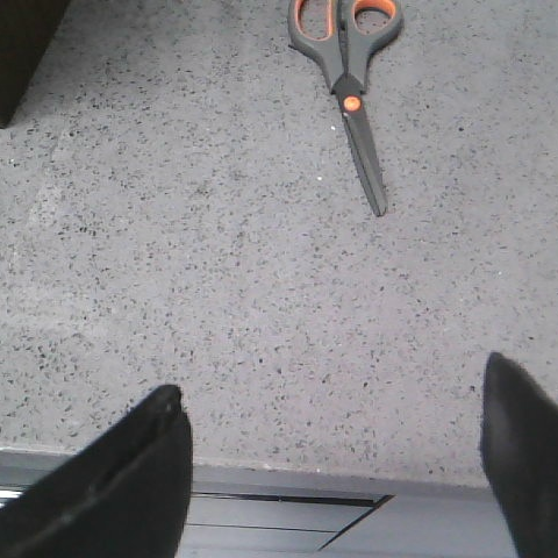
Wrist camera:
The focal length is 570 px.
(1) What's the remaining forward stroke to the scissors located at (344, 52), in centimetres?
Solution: 30.7cm
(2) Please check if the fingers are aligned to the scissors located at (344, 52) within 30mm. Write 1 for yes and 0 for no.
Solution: 0
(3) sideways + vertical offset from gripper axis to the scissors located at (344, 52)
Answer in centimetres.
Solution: right: 0.5cm, up: 6.9cm
